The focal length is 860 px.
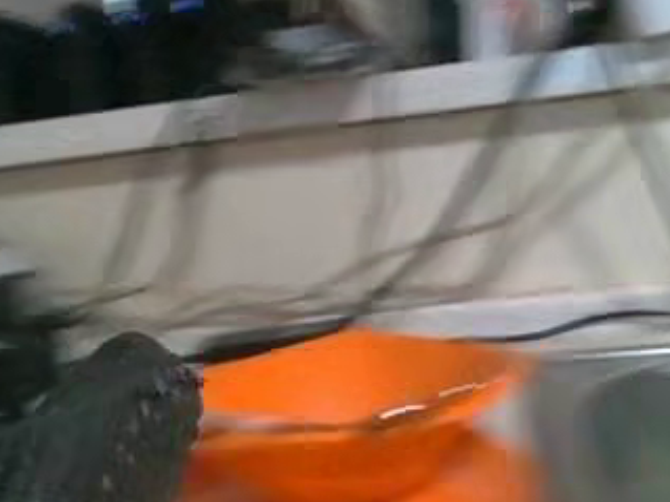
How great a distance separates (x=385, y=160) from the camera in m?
0.737

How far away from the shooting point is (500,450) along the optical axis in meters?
0.449

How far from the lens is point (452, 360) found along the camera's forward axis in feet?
1.605

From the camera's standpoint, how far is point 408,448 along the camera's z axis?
1.255 ft

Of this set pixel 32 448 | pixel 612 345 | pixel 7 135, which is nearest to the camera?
pixel 32 448

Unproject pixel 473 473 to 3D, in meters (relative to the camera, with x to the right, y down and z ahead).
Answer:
(0.072, 0.115, 0.427)

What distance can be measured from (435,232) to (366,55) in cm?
16.0

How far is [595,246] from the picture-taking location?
72.0 cm

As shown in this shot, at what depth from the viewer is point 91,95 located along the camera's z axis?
84.4 centimetres

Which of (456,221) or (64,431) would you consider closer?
(64,431)

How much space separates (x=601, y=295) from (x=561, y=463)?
0.993 feet

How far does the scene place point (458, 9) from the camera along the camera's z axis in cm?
75.9

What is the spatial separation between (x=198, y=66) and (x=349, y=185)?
0.188m

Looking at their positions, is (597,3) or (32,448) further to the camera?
(597,3)

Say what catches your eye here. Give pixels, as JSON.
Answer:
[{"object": "bowl", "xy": [351, 421]}]

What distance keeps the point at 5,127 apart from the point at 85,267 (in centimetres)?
14.5

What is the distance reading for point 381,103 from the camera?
713 millimetres

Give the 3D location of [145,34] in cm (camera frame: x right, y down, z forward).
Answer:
(-17.6, -20.1, 82.4)
